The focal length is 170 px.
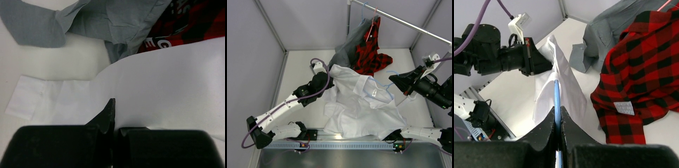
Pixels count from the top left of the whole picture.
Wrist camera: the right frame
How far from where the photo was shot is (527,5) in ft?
3.020

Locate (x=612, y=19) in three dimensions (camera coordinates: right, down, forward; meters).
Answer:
(0.123, -0.176, 0.463)

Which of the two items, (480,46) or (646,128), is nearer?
(480,46)

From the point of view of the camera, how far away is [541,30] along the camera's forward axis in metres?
1.072

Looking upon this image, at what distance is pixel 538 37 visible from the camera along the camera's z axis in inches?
42.53

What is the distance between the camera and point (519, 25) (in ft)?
1.324

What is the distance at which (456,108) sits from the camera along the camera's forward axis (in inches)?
22.11

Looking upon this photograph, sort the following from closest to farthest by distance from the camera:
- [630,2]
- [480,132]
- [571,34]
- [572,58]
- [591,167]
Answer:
[591,167], [630,2], [480,132], [572,58], [571,34]

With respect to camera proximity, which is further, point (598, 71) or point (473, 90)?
point (473, 90)

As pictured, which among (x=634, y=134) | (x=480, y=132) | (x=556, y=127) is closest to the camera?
(x=556, y=127)

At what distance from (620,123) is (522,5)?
0.759m

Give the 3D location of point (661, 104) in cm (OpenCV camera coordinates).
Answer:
(31.9, 6.9, 57.7)

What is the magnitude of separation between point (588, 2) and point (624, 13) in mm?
547

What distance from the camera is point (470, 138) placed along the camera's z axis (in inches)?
27.90

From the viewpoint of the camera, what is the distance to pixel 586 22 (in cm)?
102.2

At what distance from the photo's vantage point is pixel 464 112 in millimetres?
575

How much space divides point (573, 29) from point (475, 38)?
0.746 m

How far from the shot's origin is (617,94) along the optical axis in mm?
471

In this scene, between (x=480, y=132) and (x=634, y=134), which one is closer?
(x=634, y=134)

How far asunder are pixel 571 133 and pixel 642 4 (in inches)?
17.61

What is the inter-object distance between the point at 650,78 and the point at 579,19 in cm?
66.9

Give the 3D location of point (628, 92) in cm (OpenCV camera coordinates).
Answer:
(21.0, 2.9, 58.1)

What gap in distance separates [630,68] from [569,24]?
2.205ft
